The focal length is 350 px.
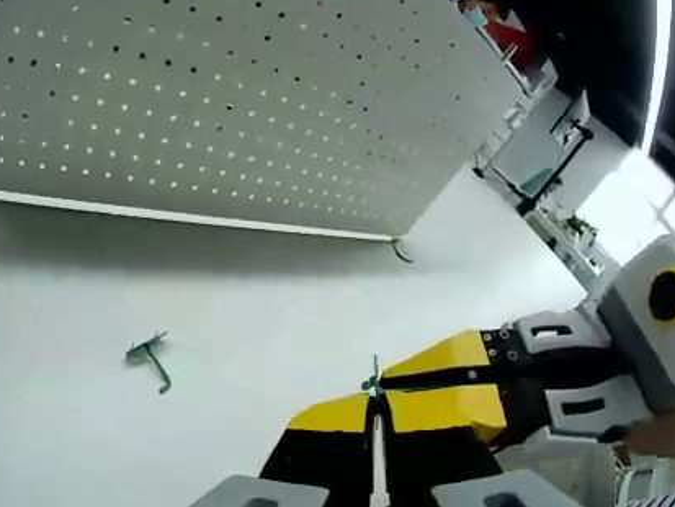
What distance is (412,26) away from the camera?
0.313 m

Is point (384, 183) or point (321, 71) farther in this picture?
point (384, 183)

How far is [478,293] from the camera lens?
700mm

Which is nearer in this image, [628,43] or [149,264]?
[149,264]

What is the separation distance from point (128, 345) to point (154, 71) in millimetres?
234

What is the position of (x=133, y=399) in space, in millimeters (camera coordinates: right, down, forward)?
(-162, 115, 219)

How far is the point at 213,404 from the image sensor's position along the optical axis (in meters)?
0.259

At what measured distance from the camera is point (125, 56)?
216 mm

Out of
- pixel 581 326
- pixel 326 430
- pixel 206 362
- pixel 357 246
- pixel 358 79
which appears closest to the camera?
pixel 326 430

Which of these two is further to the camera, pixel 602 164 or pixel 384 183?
pixel 602 164

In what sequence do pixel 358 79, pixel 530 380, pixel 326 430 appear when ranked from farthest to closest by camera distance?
1. pixel 358 79
2. pixel 530 380
3. pixel 326 430

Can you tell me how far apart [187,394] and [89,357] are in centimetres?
8.9

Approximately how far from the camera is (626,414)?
102 millimetres

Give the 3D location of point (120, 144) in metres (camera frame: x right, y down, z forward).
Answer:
(-0.215, -0.100, 0.277)

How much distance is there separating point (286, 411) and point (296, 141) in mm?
285

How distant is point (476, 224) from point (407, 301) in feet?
2.261

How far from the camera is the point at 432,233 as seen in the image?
80.3 centimetres

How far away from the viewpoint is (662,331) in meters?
0.101

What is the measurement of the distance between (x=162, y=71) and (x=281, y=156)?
17.5 centimetres

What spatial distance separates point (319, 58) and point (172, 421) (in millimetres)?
352

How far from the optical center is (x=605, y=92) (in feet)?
10.391

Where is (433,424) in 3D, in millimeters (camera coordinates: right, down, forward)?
(24, 45, 80)

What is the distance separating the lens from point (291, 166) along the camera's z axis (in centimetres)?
40.5
